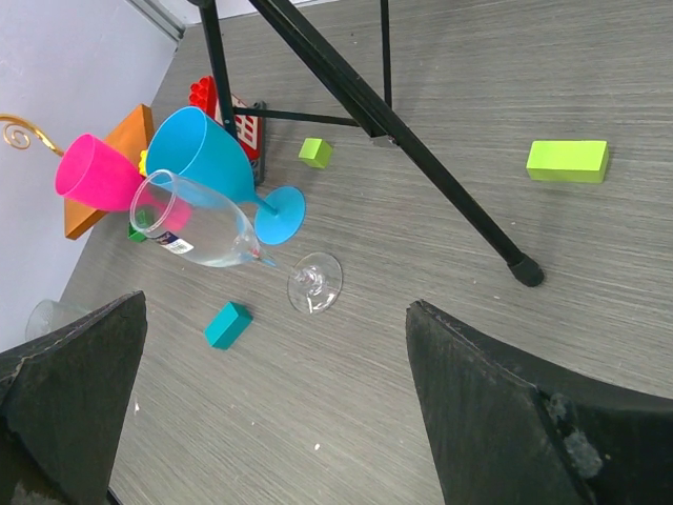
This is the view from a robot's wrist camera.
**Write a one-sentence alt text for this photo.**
A gripper reaches toward stemmed glasses and colourful blocks scattered on a grey wood-grain surface beside a black metal stand.

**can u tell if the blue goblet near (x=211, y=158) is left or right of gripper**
left

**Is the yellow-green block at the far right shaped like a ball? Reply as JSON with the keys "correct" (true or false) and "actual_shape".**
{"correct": false, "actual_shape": "rectangular block"}

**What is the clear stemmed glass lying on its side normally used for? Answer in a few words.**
Drinking wine or other beverages

